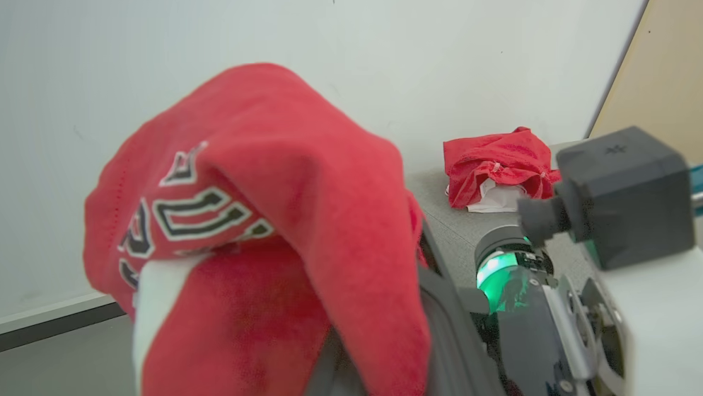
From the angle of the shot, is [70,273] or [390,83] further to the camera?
[390,83]

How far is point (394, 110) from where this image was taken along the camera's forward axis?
846mm

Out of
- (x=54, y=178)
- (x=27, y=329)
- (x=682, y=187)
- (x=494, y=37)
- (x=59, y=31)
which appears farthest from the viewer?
(x=494, y=37)

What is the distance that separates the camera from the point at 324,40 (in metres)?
0.669

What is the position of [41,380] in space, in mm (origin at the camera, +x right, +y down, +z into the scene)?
(-511, 301, 594)

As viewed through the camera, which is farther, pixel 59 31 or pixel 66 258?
pixel 66 258

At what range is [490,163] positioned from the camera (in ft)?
1.582

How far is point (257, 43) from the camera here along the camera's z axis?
2.004 ft

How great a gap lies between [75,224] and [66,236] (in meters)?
0.024

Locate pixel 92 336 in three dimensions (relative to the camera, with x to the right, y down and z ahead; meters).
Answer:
(-0.479, 0.257, 0.674)

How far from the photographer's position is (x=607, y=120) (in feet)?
4.505

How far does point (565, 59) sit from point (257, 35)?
3.582ft

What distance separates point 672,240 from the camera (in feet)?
0.294

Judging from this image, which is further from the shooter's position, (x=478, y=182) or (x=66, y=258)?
(x=66, y=258)

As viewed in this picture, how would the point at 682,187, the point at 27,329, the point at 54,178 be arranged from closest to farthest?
the point at 682,187 → the point at 54,178 → the point at 27,329

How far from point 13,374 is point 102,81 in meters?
0.507

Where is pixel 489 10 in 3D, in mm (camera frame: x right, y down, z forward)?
(353, -483, 845)

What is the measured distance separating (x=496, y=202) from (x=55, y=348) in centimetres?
81.2

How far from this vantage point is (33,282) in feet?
1.975

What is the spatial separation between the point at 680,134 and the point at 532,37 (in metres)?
0.762

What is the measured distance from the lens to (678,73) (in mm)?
1092

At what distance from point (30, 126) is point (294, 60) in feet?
1.324

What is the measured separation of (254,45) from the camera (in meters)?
0.611
